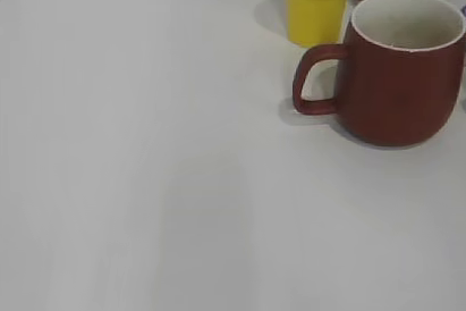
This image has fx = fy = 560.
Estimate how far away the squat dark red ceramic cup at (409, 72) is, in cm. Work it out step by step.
Actual size ≈ 9.2 cm
Edge pixels: (341, 43), (459, 94)
Apparent size = √((459 - 341)² + (94 - 43)²) = 129 px
Depth = focal length · actual size / apparent size = 560 · 9.2 / 129 = 39.9 cm
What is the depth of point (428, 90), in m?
0.380
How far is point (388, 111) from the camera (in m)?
0.393
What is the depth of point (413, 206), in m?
0.379
